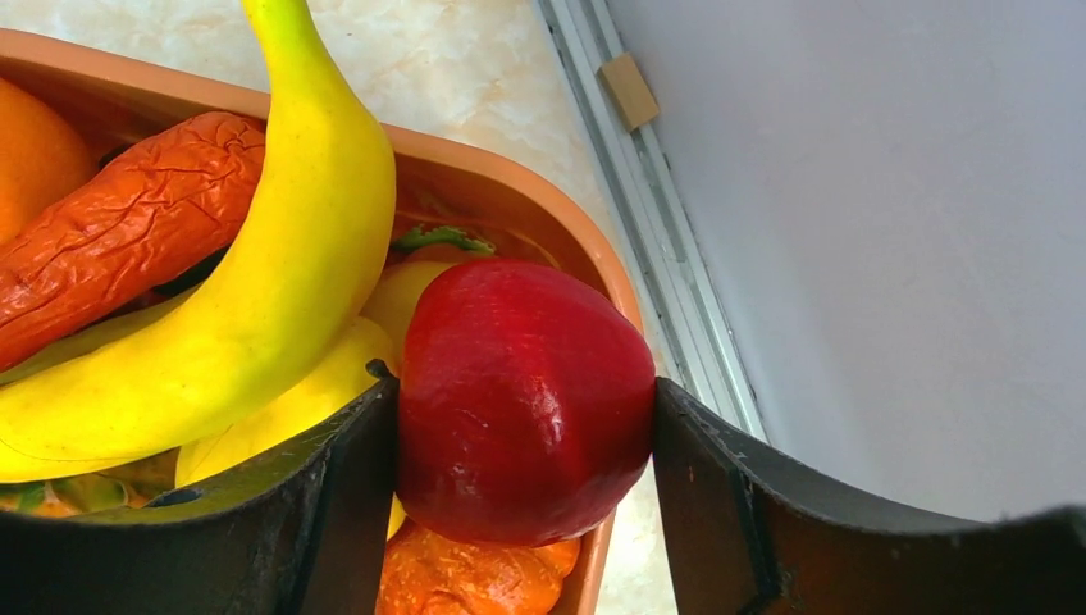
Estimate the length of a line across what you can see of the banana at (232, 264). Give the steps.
Real size ≈ 12.2 cm
Opposite edges: (107, 467), (346, 82)
Size in the image = √((346 - 107)² + (467 - 82)²) = 453 px
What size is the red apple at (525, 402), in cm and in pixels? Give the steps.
Real size ≈ 6.4 cm
Opposite edges: (515, 544), (536, 264)
Size in the image = √((536 - 515)² + (544 - 264)²) = 281 px
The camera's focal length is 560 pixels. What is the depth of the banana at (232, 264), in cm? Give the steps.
Distance = focal length × real size / size in the image = 560 × 12.2 / 453 = 15.1 cm
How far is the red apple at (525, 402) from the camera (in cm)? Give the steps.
Distance = focal length × real size / size in the image = 560 × 6.4 / 281 = 12.8 cm
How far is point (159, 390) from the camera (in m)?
0.141
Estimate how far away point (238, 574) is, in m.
0.062
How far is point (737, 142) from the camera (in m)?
0.318
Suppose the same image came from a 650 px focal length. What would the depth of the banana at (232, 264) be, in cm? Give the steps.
Distance = focal length × real size / size in the image = 650 × 12.2 / 453 = 17.5 cm
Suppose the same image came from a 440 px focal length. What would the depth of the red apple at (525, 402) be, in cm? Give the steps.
Distance = focal length × real size / size in the image = 440 × 6.4 / 281 = 10.0 cm
